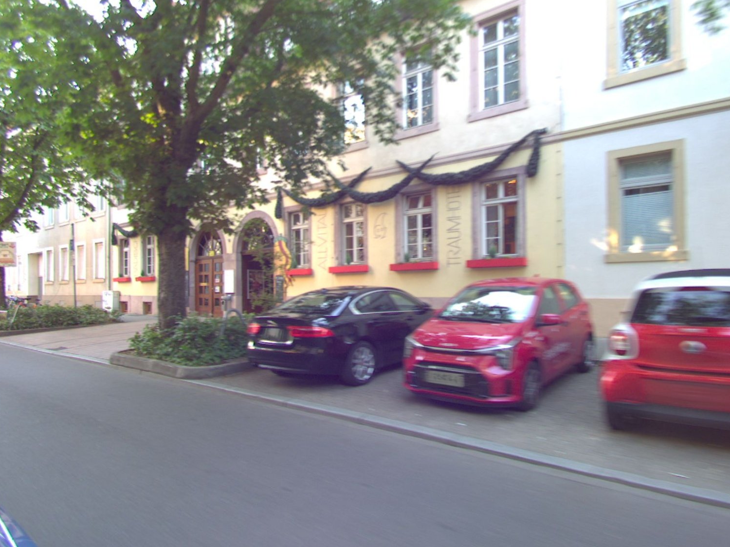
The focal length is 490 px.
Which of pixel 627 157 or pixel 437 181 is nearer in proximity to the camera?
pixel 627 157

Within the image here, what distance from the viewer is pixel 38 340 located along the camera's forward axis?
14500 mm

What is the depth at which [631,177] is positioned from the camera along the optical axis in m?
9.83

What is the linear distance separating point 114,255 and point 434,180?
19490mm

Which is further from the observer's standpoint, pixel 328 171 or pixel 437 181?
pixel 437 181

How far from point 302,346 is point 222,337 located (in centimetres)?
371

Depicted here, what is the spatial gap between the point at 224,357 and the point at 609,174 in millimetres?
8383

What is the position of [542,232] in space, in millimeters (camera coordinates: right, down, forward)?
(4015, -901, 10802)

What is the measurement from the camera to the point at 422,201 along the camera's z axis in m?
13.3

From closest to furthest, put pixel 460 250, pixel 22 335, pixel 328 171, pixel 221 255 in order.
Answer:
pixel 328 171 < pixel 460 250 < pixel 22 335 < pixel 221 255

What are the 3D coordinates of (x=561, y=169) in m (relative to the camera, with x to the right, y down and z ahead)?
(4.34, -2.23, 10.54)

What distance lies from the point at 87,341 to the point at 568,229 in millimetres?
12799

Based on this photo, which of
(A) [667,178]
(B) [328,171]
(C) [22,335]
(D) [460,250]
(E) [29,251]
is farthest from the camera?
(E) [29,251]

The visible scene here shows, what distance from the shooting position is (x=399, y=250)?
44.1 feet

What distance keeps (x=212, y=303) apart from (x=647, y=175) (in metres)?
16.0

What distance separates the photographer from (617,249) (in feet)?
32.1

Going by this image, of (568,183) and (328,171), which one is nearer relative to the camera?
(328,171)

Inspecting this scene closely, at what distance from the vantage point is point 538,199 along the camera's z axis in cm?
1085

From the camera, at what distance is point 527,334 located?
5.53 metres

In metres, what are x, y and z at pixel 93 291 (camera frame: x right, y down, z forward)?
(-14.66, 0.94, 26.90)

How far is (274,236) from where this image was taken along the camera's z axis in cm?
2009

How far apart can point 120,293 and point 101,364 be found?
16.3 meters

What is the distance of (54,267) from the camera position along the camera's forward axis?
30.9 m
